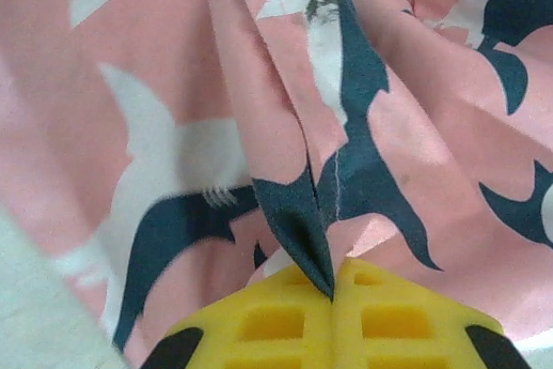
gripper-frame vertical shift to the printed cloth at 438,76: up 29 millimetres
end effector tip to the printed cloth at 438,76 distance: 69 millimetres
